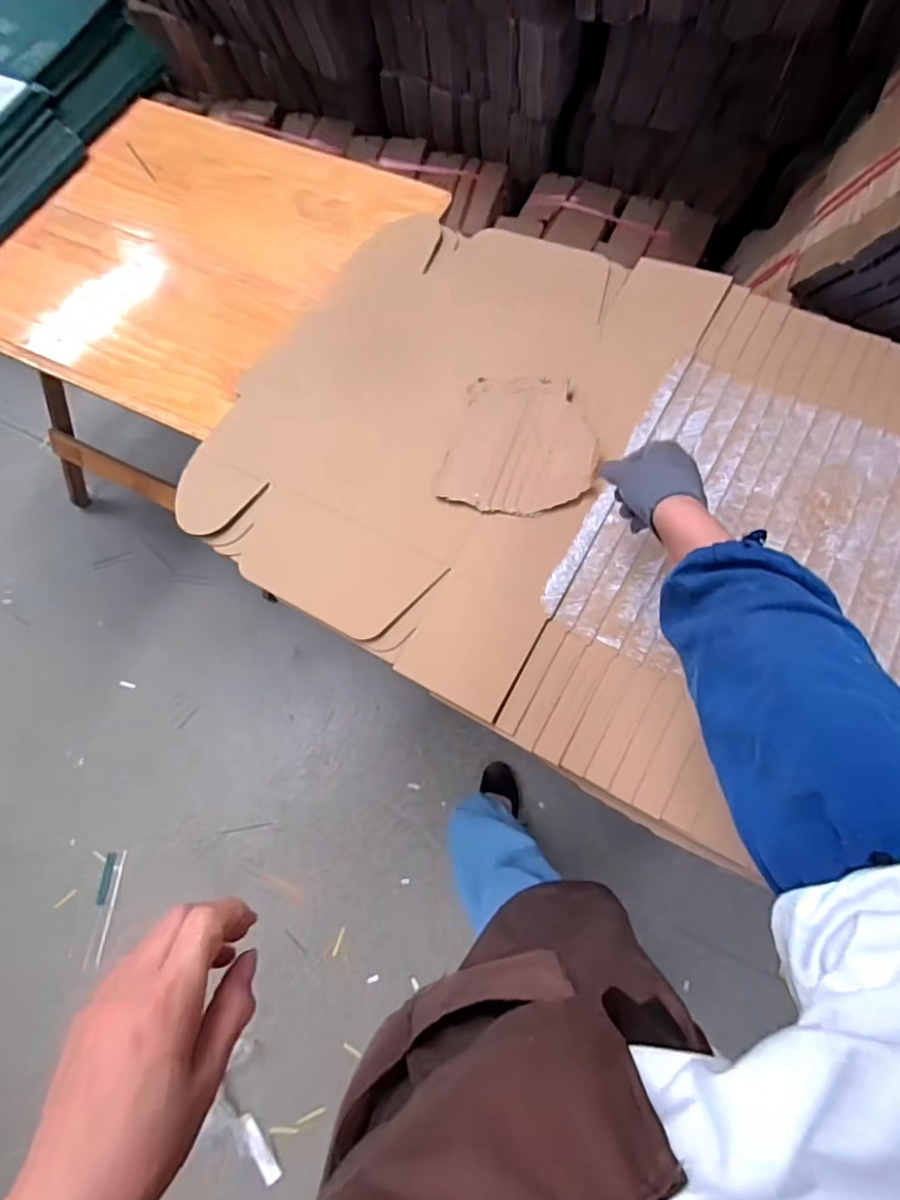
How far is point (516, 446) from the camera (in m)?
0.727
